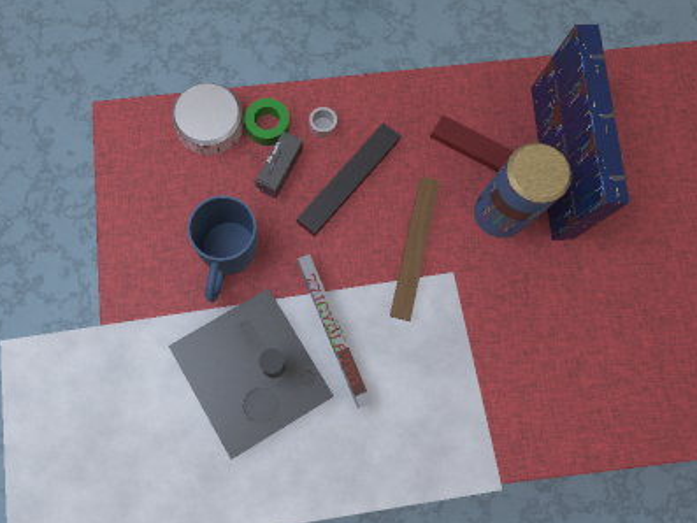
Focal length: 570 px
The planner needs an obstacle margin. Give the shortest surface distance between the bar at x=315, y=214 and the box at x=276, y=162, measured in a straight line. 3.9 centimetres
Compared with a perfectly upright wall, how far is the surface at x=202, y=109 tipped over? 90°
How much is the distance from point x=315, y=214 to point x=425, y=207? 13.6 centimetres
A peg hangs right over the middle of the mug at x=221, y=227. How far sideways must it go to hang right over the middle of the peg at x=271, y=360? 15.4 centimetres
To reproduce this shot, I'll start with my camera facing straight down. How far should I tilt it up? 17°
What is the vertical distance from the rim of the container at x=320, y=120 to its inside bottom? 1.7 centimetres
